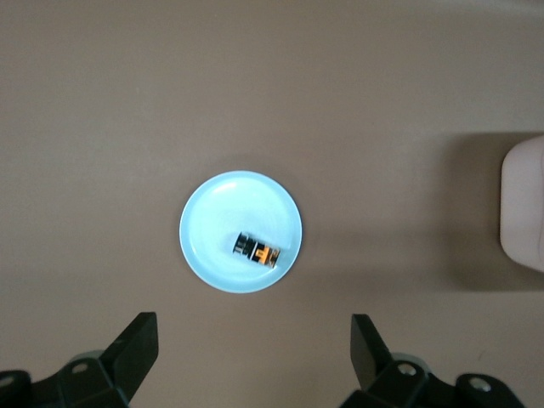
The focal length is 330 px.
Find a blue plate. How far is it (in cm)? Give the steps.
Location: (235, 203)
Endpoints: (179, 232), (301, 232)
Size in pixels = 301 - 179 = 122 px
Physical size: about 18.7 cm
Depth = focal length * physical size / size in pixels = 330 * 18.7 / 122 = 50.6 cm
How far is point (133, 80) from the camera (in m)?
0.505
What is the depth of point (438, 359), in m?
0.540
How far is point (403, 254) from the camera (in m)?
0.530
